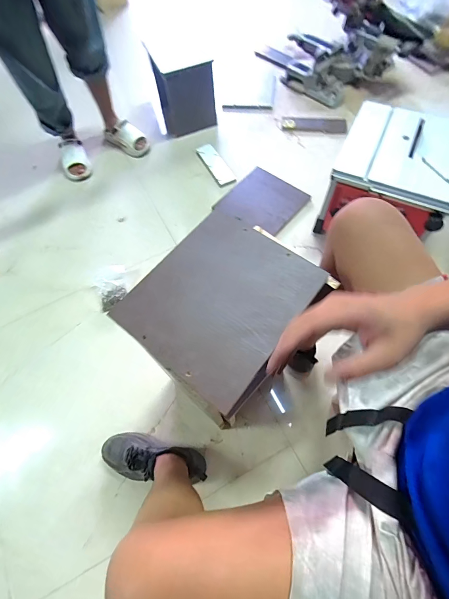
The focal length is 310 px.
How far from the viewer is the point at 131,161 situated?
1.372m

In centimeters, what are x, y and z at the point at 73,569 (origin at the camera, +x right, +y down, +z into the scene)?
(-38.1, 68.3, 78.0)

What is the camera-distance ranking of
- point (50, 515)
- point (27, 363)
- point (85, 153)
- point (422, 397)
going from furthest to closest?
point (85, 153) → point (27, 363) → point (50, 515) → point (422, 397)

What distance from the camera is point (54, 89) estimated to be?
3.774ft

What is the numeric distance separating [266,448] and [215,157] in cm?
117.7

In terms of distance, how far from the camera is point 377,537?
15.06 inches

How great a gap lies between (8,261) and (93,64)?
80.9 centimetres

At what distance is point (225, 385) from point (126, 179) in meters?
1.151

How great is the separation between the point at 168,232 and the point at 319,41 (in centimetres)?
137.7

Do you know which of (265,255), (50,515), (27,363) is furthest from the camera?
(27,363)

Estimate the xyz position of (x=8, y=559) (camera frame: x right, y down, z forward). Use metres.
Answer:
(-0.559, 0.673, 0.798)

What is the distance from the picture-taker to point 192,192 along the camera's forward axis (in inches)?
51.61

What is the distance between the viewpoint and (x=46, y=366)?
3.402ft

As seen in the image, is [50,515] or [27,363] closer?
[50,515]

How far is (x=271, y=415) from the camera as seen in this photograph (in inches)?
35.63

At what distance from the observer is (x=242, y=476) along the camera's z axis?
2.762 feet

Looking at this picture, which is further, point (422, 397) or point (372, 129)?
point (372, 129)

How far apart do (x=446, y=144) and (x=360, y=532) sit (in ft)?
3.905

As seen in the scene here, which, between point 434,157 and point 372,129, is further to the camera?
point 372,129

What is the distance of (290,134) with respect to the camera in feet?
4.778

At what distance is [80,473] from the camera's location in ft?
2.944

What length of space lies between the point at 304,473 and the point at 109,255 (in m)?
1.018

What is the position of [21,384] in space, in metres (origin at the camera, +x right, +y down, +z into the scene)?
(-0.669, 0.279, 1.015)
